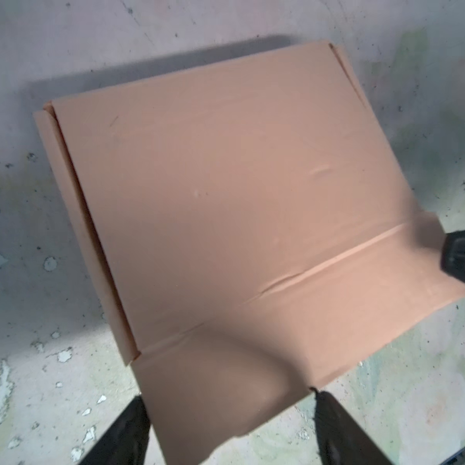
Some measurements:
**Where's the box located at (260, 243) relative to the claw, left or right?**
right

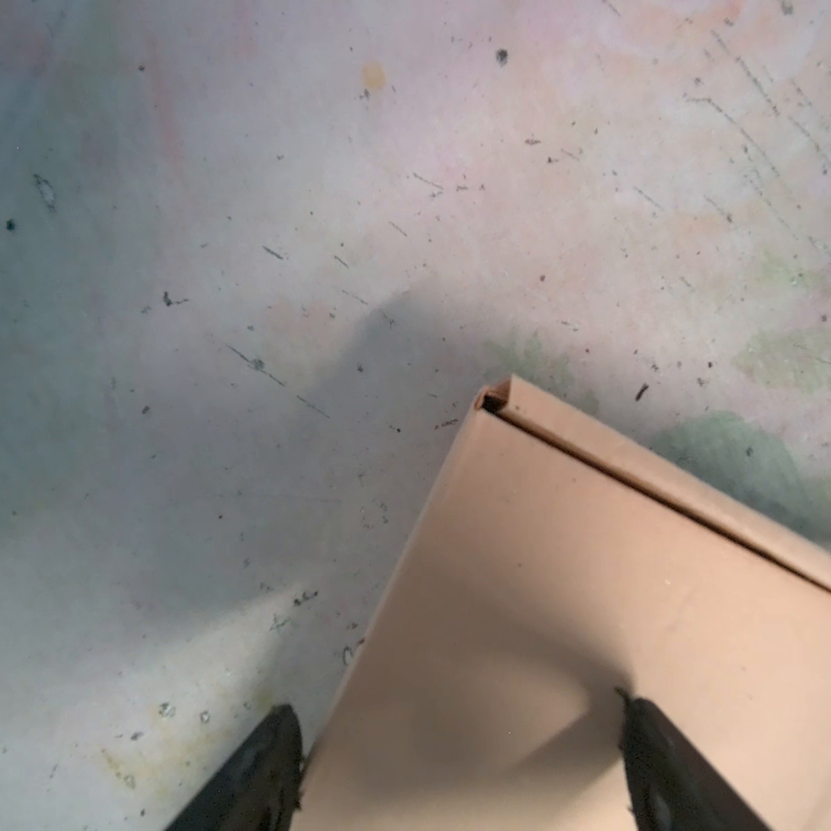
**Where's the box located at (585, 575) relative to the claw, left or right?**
right

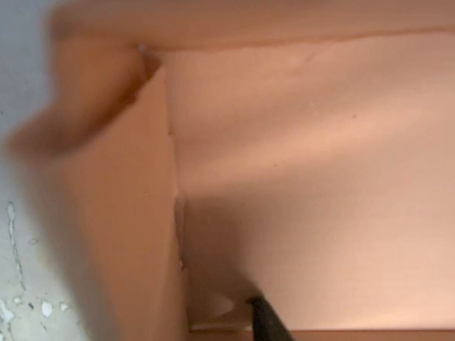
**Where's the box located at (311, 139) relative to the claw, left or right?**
right

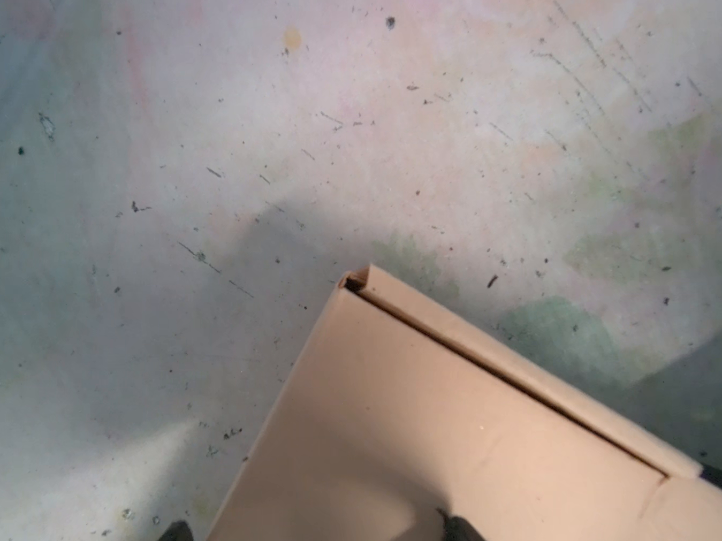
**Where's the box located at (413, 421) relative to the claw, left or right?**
right

